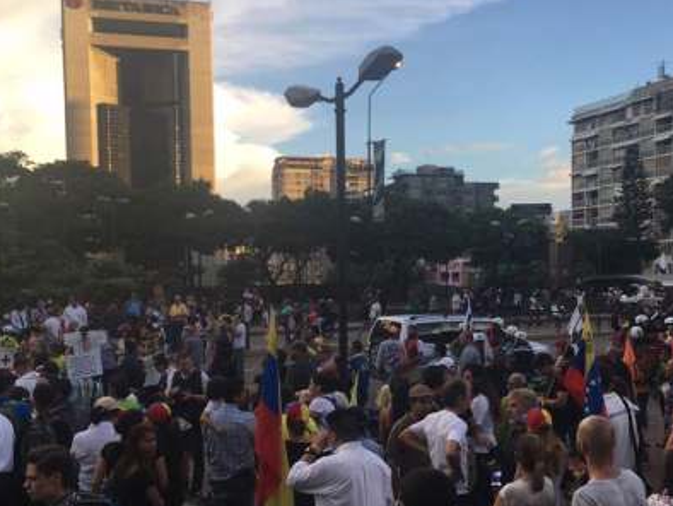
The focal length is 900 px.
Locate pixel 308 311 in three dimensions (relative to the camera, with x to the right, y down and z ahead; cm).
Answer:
(-104, 219, 3335)

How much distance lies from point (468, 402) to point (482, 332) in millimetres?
11038

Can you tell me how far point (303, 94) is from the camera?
40.5 feet

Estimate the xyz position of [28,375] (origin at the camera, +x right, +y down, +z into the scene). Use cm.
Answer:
(-360, 143, 1059)

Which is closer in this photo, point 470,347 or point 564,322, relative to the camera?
point 470,347

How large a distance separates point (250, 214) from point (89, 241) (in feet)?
36.1

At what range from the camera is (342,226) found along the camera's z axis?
38.8ft

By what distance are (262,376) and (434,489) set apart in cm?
387

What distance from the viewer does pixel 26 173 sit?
206ft

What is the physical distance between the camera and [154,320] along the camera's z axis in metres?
27.9

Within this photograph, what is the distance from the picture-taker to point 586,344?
9766 millimetres

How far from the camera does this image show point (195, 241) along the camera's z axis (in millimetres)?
59146

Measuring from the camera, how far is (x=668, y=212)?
57.3 metres

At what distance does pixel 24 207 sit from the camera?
58.0m

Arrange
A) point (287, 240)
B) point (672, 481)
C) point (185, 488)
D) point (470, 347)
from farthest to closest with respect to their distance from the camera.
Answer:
point (287, 240)
point (470, 347)
point (185, 488)
point (672, 481)

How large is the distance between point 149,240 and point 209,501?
57384 millimetres

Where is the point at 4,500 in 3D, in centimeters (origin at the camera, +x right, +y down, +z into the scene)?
(-269, 200, 727)

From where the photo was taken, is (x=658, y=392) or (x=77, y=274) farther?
(x=77, y=274)

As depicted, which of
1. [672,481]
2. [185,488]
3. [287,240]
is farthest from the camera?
[287,240]

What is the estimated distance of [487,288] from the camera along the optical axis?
4947cm

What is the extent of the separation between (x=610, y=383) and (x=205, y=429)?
13.6ft

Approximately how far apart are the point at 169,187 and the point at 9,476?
177 feet

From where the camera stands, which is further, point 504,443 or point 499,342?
point 499,342
